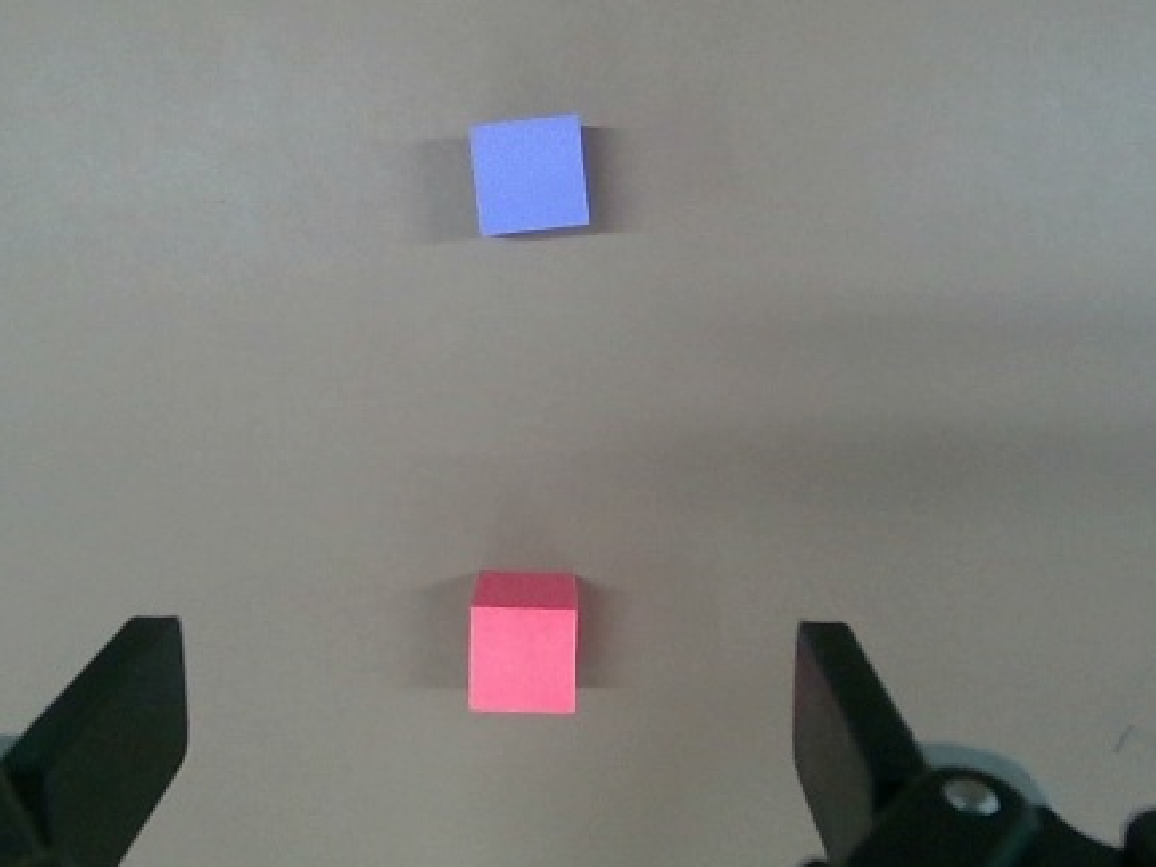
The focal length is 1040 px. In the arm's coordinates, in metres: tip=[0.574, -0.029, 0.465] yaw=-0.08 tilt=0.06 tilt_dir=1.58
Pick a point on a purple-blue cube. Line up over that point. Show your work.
Purple-blue cube: at (531, 175)
Spot straight below the gripper: (543, 370)
Gap right in the image ≈ -0.004 m
Gap up in the image ≈ 0.113 m
Image right, in the arm's axes = (cos(yaw), sin(yaw)) = (cos(-0.08), sin(-0.08)) = (0.997, -0.080)
Image up, in the arm's axes = (-sin(yaw), cos(yaw)) = (0.080, 0.997)
Move = gap right × image right + gap up × image up = -0.004 × (0.997, -0.080) + 0.113 × (0.080, 0.997) = (0.005, 0.113) m
Goal = tip + move = (0.574, -0.029) + (0.005, 0.113) = (0.579, 0.084) m
Length of the move = √(0.005² + 0.113²) = 0.113 m
Lined up to begin with (within 0.02 m)? 0.113 ≥ 0.02, so no
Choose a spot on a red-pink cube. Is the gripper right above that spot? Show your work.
Red-pink cube: at (523, 646)
Spot straight below the gripper: (543, 370)
Gap right in the image ≈ -0.014 m
Gap up in the image ≈ -0.151 m
Image right, in the arm's axes = (cos(yaw), sin(yaw)) = (cos(-0.08), sin(-0.08)) = (0.997, -0.080)
Image up, in the arm's axes = (-sin(yaw), cos(yaw)) = (0.080, 0.997)
Move = gap right × image right + gap up × image up = -0.014 × (0.997, -0.080) + (-0.151) × (0.080, 0.997) = (-0.026, -0.149) m
Goal = tip + move = (0.574, -0.029) + (-0.026, -0.149) = (0.548, -0.178) m
Length of the move = √((-0.026)² + (-0.149)²) = 0.151 m
Lined up (within 0.02 m)? 0.151 ≥ 0.02, so no
